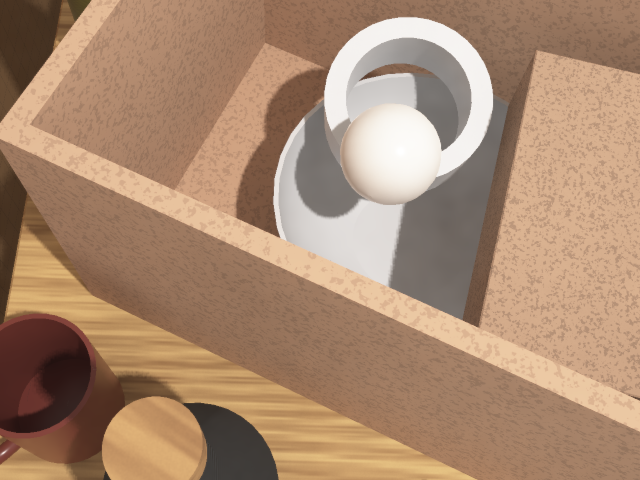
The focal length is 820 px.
Question: Could you check if pixel [625, 246] is closer to the camera than 20 cm? Reply YES or NO.
Answer: NO

Question: distance camera the ball @ [390, 154]
Answer: I'd estimate 43.2 cm.

Question: Relative to the camera, is pixel [527, 293] nearer than pixel [563, 33]? Reply YES or NO.
Answer: YES

Question: Find the distance between pixel [81, 249] and the camera.
Answer: It's about 48.3 cm away.

Question: Which has the larger distance to the camera, pixel [448, 167] or pixel [36, 214]?
Answer: Pixel [36, 214] is deeper.

Question: Find the distance between pixel [357, 210] and the camera.
Answer: That's 57.8 cm.

